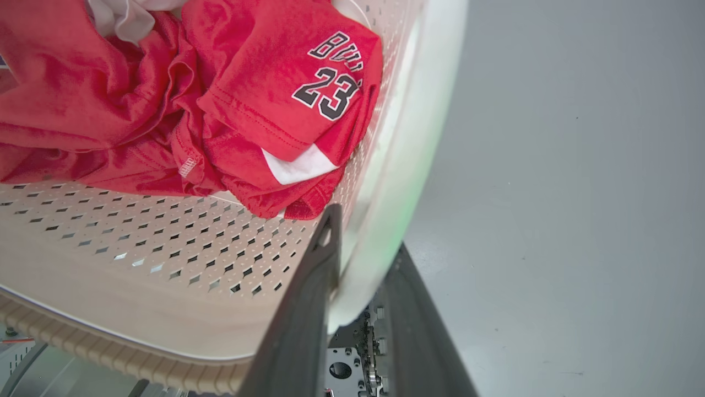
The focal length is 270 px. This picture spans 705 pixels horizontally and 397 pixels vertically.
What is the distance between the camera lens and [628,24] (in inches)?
13.06

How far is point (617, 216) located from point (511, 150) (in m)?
0.195

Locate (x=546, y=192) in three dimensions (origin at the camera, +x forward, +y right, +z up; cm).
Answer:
(39.2, 28.7, 0.2)

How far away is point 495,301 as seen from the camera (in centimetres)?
43.6

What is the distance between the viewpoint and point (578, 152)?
1.231ft

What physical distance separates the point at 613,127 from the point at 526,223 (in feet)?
0.574

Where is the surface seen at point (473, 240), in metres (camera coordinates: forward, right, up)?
(0.416, 0.189, -0.070)

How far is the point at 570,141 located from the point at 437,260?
25.3cm

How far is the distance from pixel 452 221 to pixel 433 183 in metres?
0.067

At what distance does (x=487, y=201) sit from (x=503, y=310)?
190 mm

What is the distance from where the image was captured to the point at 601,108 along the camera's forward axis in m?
0.359

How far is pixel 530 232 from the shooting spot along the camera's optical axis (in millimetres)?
407

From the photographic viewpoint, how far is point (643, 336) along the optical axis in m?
0.427

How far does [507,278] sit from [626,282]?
0.190m

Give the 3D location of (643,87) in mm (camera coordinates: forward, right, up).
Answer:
(348, 398, 144)

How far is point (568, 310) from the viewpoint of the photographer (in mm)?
429

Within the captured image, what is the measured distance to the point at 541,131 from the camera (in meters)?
0.374

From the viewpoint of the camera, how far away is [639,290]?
0.411 meters
